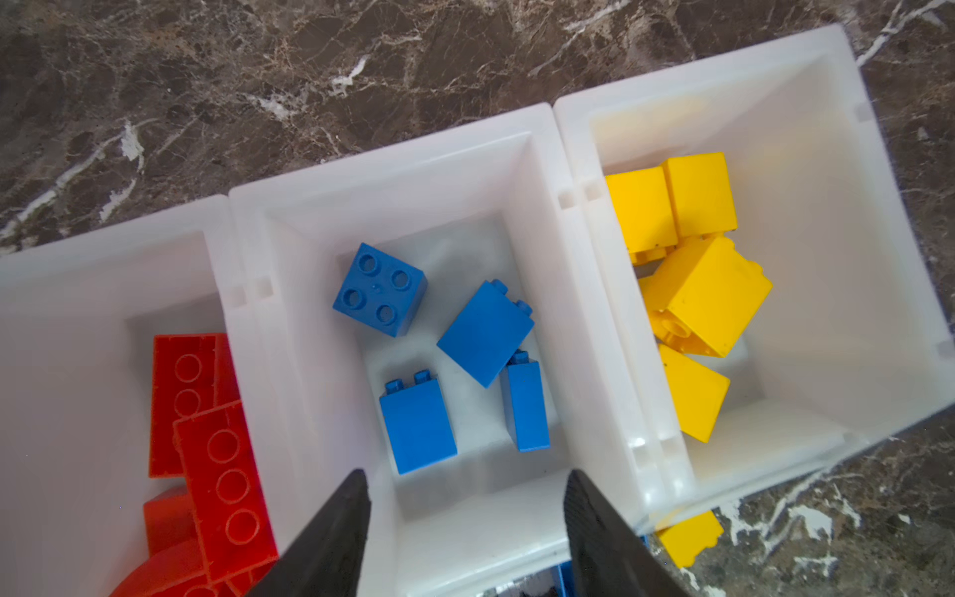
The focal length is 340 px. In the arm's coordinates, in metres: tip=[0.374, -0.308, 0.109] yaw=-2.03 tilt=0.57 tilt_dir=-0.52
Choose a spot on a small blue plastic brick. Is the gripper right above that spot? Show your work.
Small blue plastic brick: pixel (383, 289)
Where the gripper would land: (455, 413)
Error right in the picture ~ -0.034 m
Error up in the picture ~ 0.060 m
Picture right, in the arm's axes = (cos(yaw), sin(yaw)) = (cos(-2.03), sin(-2.03)) = (-0.443, -0.896)
Picture up, in the arm's axes = (-sin(yaw), cos(yaw)) = (0.896, -0.443)
Move = error right * picture right + error up * picture up = -0.034 * (-0.443, -0.896) + 0.060 * (0.896, -0.443) = (0.069, 0.004) m
New position = tip + move = (0.374, -0.308) + (0.069, 0.004) = (0.443, -0.304) m
Length of the move = sqrt(0.069**2 + 0.004**2) = 0.069 m
Lined up (within 0.02 m)? 0.069 >= 0.02, so no
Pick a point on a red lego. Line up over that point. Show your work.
Red lego: pixel (230, 515)
Where the gripper would land: (455, 413)
Error right in the picture ~ -0.096 m
Error up in the picture ~ -0.030 m
Picture right, in the arm's axes = (cos(yaw), sin(yaw)) = (cos(-2.03), sin(-2.03)) = (-0.443, -0.896)
Picture up, in the arm's axes = (-sin(yaw), cos(yaw)) = (0.896, -0.443)
Move = error right * picture right + error up * picture up = -0.096 * (-0.443, -0.896) + (-0.030) * (0.896, -0.443) = (0.016, 0.099) m
New position = tip + move = (0.374, -0.308) + (0.016, 0.099) = (0.390, -0.209) m
Length of the move = sqrt(0.016**2 + 0.099**2) = 0.100 m
Lined up already (within 0.02 m)? 0.100 >= 0.02, so no
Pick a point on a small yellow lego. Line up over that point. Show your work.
Small yellow lego: pixel (708, 289)
Where the gripper would land: (455, 413)
Error right in the picture ~ 0.106 m
Error up in the picture ~ 0.058 m
Picture right, in the arm's axes = (cos(yaw), sin(yaw)) = (cos(-2.03), sin(-2.03)) = (-0.443, -0.896)
Picture up, in the arm's axes = (-sin(yaw), cos(yaw)) = (0.896, -0.443)
Move = error right * picture right + error up * picture up = 0.106 * (-0.443, -0.896) + 0.058 * (0.896, -0.443) = (0.005, -0.121) m
New position = tip + move = (0.374, -0.308) + (0.005, -0.121) = (0.379, -0.429) m
Length of the move = sqrt(0.005**2 + (-0.121)**2) = 0.121 m
Lined up already (within 0.02 m)? 0.121 >= 0.02, so no
